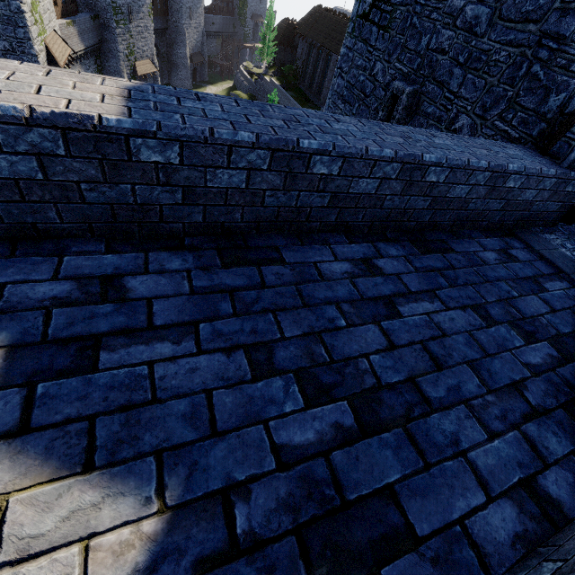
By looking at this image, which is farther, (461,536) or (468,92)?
(468,92)

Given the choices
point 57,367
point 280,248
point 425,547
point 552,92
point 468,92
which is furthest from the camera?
point 468,92

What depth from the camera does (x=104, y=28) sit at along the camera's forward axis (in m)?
36.3

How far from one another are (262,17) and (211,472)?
330 feet

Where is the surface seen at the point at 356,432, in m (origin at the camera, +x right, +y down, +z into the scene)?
(0.46, 0.97, 1.92)

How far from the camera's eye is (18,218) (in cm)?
223

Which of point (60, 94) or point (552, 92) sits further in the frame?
point (552, 92)

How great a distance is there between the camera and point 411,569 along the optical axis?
1496 mm

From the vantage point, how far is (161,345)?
6.63 feet

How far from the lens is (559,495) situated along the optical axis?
6.40ft

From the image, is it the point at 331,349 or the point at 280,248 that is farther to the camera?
the point at 280,248

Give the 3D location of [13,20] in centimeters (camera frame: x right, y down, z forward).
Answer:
(-1675, -1631, 1755)

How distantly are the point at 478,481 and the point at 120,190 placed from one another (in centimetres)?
334

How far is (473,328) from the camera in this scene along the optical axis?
115 inches

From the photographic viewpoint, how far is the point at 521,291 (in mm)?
3633

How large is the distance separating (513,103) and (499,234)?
2480 mm

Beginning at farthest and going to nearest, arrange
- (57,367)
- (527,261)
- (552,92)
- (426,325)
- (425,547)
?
(552,92) → (527,261) → (426,325) → (57,367) → (425,547)

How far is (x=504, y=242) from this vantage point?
4.49 meters

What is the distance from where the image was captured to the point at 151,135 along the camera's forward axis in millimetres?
2111

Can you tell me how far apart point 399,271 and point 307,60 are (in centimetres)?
5202

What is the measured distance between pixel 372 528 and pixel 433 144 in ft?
12.7

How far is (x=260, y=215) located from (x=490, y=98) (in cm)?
556

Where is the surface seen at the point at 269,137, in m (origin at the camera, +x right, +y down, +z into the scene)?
(-0.16, -1.28, 2.44)
